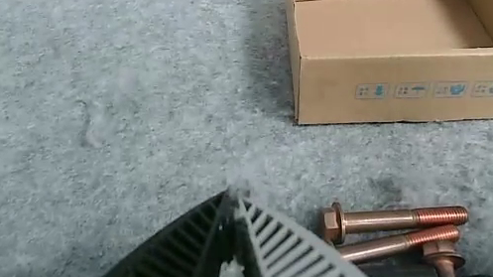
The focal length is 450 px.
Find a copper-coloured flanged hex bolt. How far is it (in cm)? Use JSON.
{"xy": [338, 222], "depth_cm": 21.3}
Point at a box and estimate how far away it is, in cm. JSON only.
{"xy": [412, 27], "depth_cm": 33.7}
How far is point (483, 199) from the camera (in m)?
0.234
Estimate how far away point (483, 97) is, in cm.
25.4
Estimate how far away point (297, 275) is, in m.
0.095
